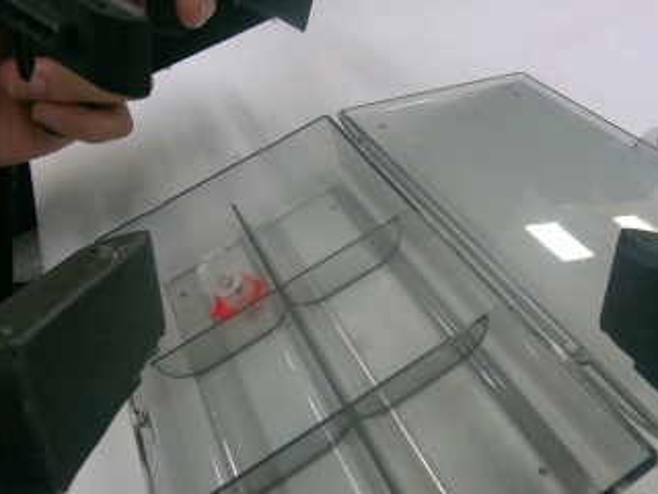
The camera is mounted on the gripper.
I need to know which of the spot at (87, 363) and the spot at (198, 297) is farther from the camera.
the spot at (198, 297)
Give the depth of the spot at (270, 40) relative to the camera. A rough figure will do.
36 cm, roughly.
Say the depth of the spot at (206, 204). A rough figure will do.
Approximately 21 cm.
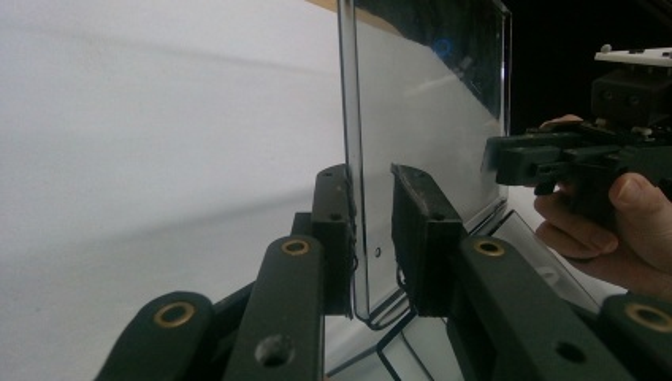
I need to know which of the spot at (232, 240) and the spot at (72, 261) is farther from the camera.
the spot at (232, 240)
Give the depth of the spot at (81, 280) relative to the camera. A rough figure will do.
10 cm, roughly.
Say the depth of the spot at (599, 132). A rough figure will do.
Approximately 25 cm.
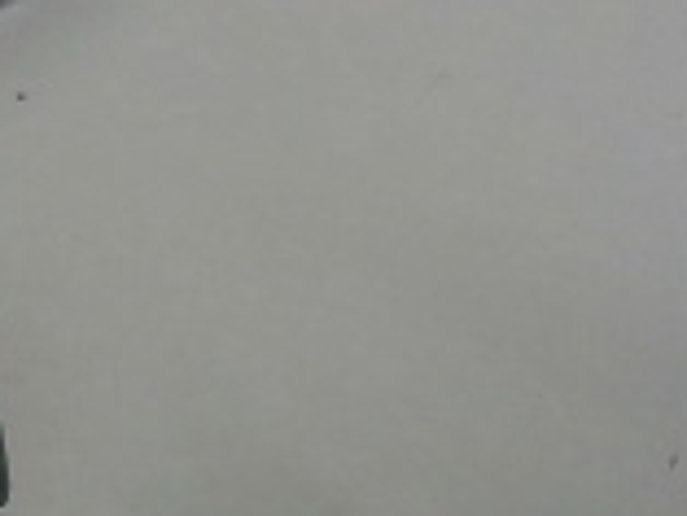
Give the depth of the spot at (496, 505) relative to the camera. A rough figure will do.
13 cm, roughly.
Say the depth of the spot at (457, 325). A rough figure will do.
Approximately 15 cm.
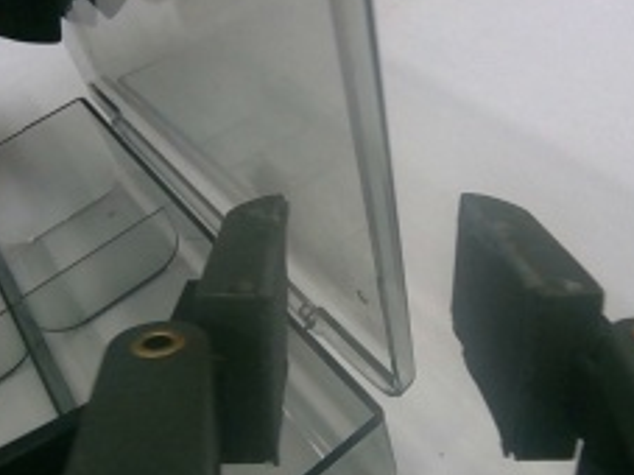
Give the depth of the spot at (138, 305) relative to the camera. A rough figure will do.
22 cm, roughly.
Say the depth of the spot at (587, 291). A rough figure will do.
Approximately 7 cm.
